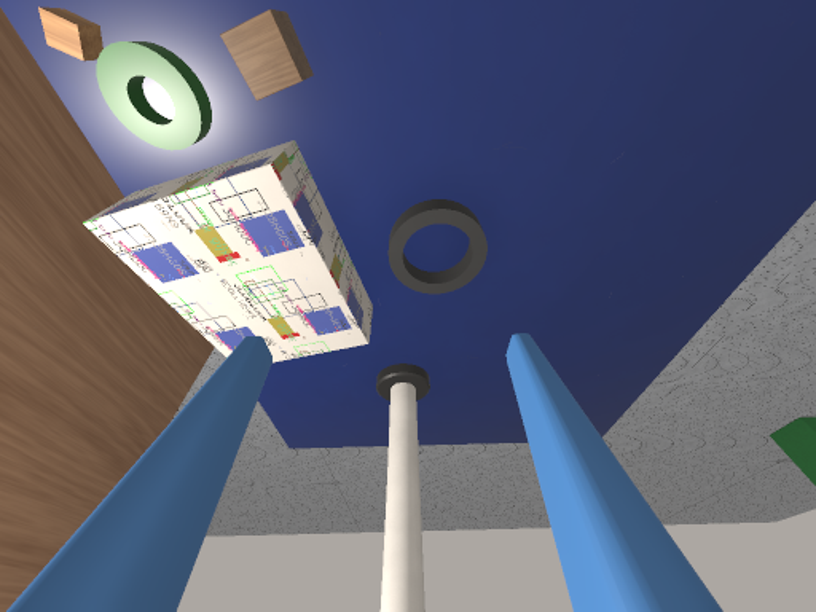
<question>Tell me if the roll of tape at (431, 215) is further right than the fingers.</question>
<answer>Yep.</answer>
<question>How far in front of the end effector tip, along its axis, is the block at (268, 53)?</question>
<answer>19.2 cm.</answer>
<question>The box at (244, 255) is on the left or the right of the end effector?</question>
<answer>Left.</answer>
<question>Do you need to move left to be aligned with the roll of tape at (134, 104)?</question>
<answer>Yep.</answer>
